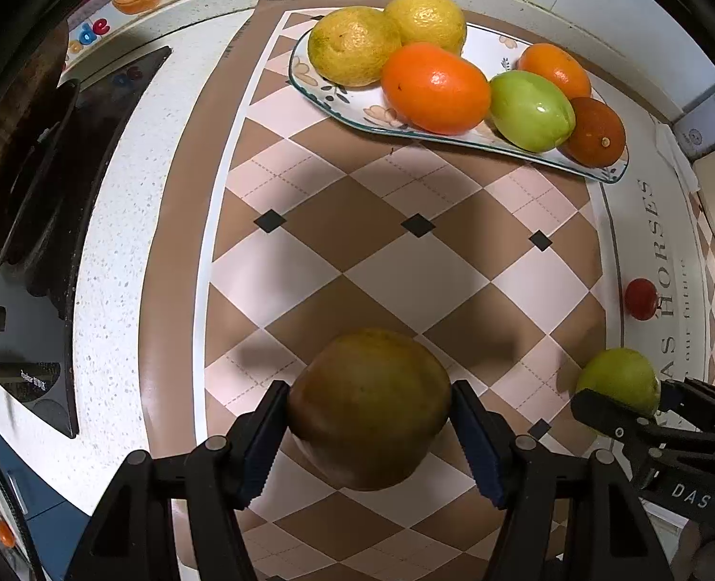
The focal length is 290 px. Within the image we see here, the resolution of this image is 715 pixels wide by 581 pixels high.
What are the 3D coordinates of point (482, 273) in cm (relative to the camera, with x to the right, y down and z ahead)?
(7.1, -1.0, 15.6)

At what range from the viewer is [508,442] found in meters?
0.07

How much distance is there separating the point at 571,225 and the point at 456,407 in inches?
6.30

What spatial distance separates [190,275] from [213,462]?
0.409 feet

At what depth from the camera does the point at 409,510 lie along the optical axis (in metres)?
0.13

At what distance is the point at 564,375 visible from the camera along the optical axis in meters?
0.15

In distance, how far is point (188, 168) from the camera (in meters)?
0.17

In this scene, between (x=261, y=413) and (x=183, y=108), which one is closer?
(x=261, y=413)

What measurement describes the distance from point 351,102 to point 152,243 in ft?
0.52

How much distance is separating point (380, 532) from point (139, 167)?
0.31m

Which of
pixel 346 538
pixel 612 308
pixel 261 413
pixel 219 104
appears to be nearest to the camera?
pixel 261 413

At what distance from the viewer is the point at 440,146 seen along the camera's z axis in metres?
0.17

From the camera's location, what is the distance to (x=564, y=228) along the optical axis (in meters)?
0.16

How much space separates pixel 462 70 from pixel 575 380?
7.83 inches

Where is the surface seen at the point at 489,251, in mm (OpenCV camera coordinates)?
(77, -23, 158)

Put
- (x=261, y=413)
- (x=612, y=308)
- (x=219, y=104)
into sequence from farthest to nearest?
(x=219, y=104), (x=612, y=308), (x=261, y=413)

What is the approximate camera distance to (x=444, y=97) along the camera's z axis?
12.0cm

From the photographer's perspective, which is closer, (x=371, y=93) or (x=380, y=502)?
(x=380, y=502)

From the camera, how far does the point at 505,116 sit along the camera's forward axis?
13.5 cm

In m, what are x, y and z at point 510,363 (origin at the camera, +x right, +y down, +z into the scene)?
(0.088, 0.041, 0.148)

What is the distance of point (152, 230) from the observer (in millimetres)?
159

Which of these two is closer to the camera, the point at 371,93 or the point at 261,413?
the point at 261,413

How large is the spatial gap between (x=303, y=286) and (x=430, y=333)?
7.2cm
